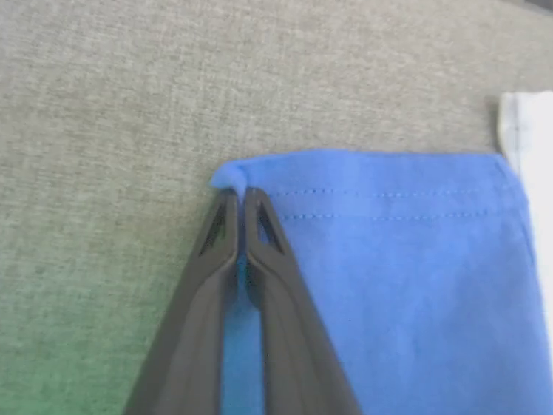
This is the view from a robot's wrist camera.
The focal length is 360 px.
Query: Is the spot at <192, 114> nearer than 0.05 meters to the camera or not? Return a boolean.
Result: False
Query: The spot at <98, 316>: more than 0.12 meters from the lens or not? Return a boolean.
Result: False
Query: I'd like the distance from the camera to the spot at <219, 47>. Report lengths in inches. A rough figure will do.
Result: Around 4 inches.
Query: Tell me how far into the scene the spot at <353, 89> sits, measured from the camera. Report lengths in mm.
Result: Around 124 millimeters.
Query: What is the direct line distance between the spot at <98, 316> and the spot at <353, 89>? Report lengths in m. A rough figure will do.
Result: Around 0.10 meters.
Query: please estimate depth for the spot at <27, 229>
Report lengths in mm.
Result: Around 88 millimeters.
